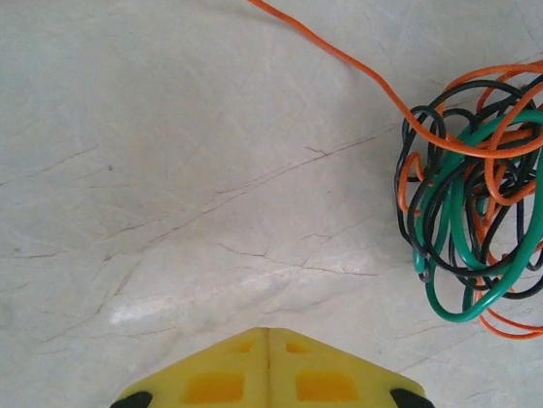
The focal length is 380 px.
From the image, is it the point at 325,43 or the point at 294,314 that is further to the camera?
the point at 294,314

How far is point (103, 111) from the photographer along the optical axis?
10.6cm

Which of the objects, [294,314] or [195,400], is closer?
[195,400]

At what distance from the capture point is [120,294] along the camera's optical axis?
0.12 meters

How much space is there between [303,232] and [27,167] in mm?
85

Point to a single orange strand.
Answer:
(330, 50)

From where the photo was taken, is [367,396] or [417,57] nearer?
[367,396]

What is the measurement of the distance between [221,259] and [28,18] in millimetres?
85

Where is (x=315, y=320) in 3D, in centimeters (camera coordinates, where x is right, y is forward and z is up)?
(1.6, 14.2, -4.3)

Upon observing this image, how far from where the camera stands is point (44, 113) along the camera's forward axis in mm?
102

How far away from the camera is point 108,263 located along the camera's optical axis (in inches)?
4.62

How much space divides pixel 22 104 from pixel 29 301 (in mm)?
59

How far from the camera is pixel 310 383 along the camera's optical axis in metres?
0.07

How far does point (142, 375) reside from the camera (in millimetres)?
131

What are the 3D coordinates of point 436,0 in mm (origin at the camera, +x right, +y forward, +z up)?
(52, 120, 64)

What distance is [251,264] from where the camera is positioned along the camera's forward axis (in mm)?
129

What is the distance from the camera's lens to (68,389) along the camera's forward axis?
12.5cm

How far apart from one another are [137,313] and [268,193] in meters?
0.06
